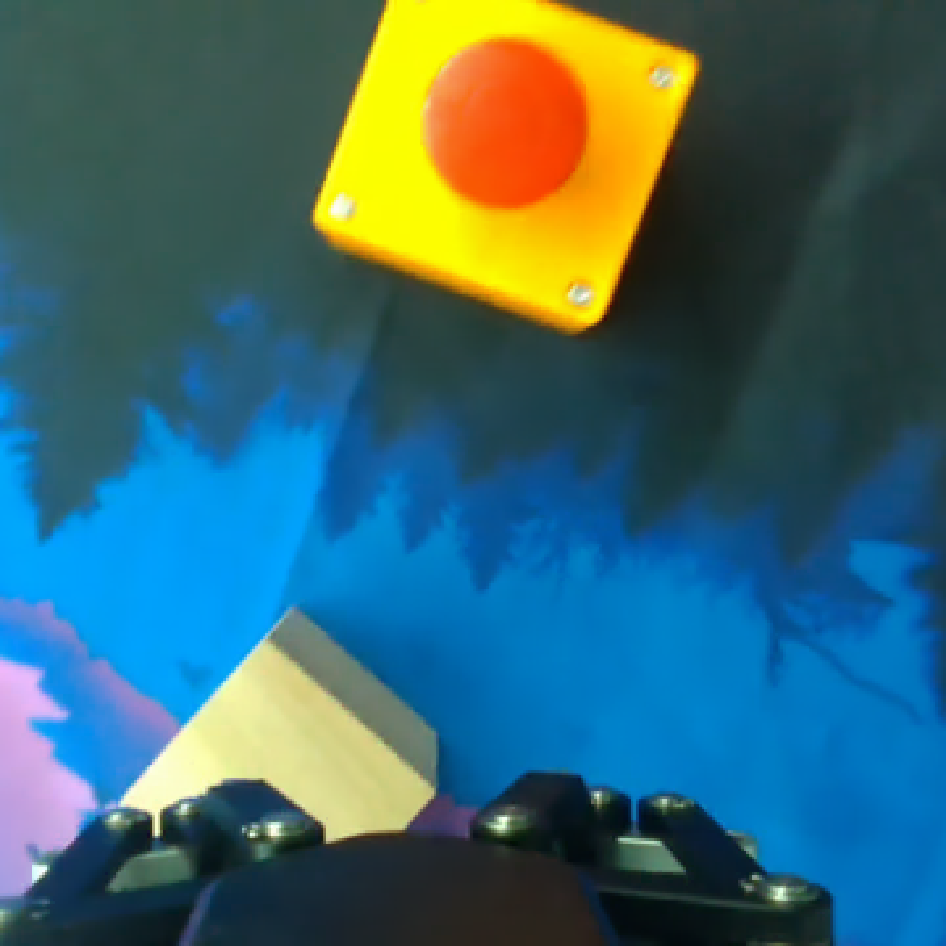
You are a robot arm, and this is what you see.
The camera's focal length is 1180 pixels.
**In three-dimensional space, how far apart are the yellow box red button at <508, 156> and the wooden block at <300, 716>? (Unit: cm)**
15.1 centimetres.

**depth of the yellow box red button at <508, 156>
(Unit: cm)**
27.3 centimetres.

